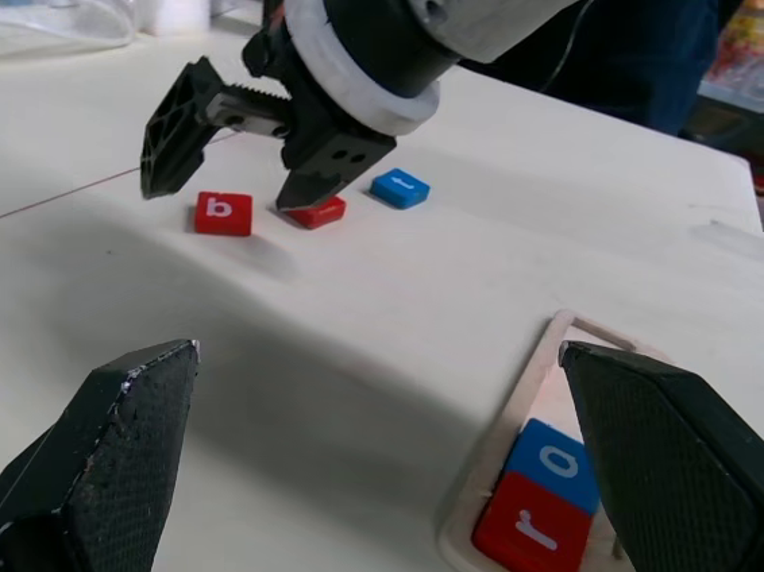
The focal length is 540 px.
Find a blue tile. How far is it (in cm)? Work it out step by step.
Position in the image: (398, 190)
Opposite edges: (376, 178), (423, 202)
Apparent size = √((423 - 376)² + (202 - 178)²) = 53 px
True size ≈ 3.5 cm
Depth = focal length × true size / apparent size = 540 × 3.5 / 53 = 35.7 cm
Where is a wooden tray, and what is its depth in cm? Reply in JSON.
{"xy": [536, 398], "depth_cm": 22.8}
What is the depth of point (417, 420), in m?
0.210
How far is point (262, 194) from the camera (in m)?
0.329
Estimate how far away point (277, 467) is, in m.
0.180
